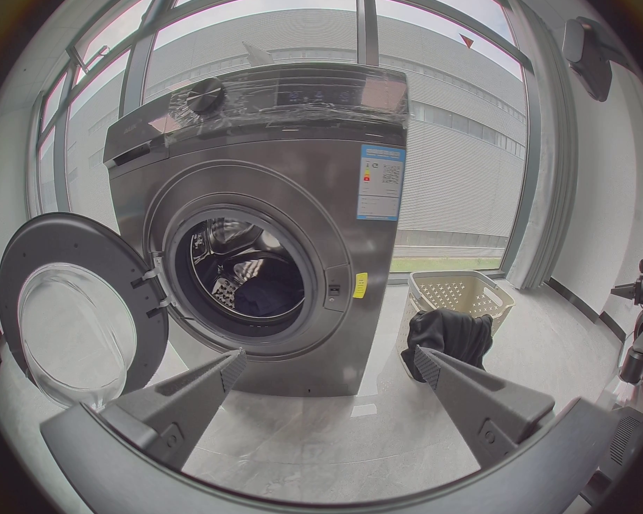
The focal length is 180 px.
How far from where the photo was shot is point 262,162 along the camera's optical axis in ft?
0.790

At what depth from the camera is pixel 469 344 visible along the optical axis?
0.416 m

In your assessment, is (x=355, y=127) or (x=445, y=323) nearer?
(x=355, y=127)

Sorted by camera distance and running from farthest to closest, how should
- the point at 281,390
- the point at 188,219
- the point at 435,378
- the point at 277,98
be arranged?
the point at 281,390, the point at 188,219, the point at 277,98, the point at 435,378

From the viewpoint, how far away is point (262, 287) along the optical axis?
531 millimetres

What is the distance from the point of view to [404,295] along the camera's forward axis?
1.083 metres

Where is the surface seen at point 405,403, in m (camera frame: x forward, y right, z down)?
(0.489, 0.293, 0.516)

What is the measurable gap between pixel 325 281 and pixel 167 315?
0.395 metres

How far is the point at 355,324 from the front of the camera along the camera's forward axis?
371mm

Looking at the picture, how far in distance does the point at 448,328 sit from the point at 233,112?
0.637 meters

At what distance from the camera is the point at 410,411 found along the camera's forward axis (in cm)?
46.0

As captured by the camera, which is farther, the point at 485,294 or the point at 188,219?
the point at 485,294

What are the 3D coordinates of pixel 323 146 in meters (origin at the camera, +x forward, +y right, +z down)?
(0.232, 0.002, -0.154)

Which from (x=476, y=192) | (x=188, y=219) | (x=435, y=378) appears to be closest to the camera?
(x=435, y=378)

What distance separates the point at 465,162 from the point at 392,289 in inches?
39.88

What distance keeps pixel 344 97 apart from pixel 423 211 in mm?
1097

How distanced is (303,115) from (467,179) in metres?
1.340

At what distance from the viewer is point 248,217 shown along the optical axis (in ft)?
0.914

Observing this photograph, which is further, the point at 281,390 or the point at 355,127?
the point at 281,390

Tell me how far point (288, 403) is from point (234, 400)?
0.636 ft

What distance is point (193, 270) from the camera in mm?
406

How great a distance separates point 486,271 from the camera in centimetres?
125.7

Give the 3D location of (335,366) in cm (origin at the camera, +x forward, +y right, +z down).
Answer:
(43.9, 3.6, 29.1)
